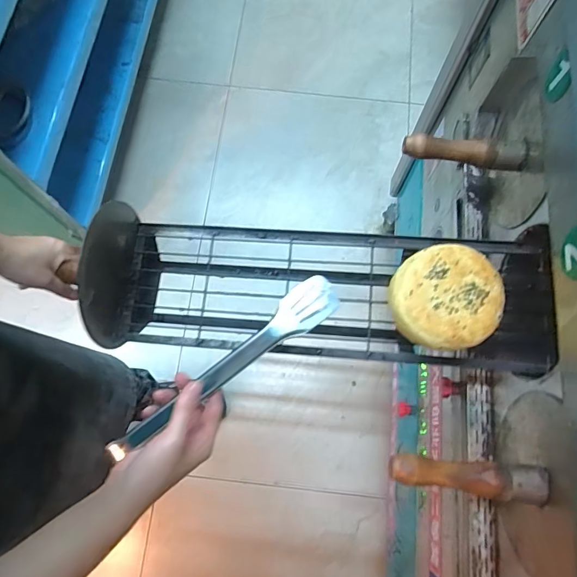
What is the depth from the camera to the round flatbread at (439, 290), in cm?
46.7
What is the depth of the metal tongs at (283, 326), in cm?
43.3
